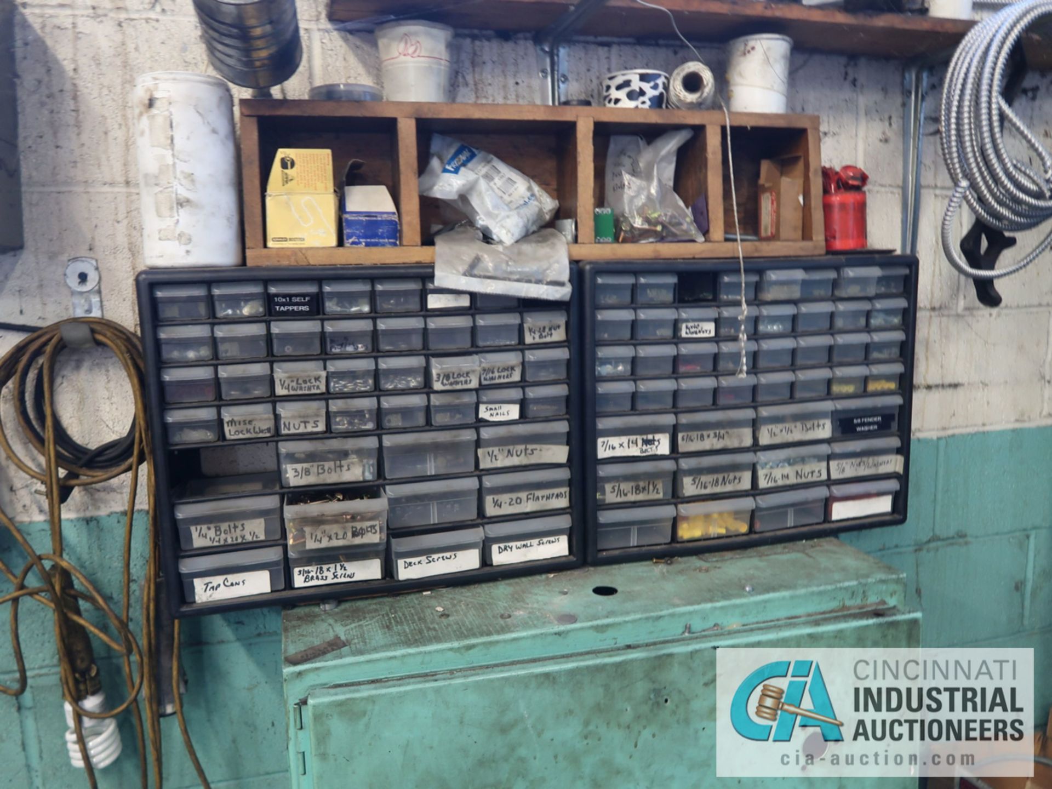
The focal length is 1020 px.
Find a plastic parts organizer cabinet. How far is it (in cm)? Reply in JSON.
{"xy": [355, 435], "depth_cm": 118.9}
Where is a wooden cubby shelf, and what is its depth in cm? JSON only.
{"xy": [531, 154], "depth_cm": 138.2}
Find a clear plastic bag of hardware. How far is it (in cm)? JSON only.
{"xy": [504, 264], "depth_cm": 120.9}
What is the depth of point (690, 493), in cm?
131.6
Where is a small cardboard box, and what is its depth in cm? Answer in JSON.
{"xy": [301, 199], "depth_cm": 118.8}
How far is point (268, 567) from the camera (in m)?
1.179
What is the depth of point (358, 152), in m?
1.321
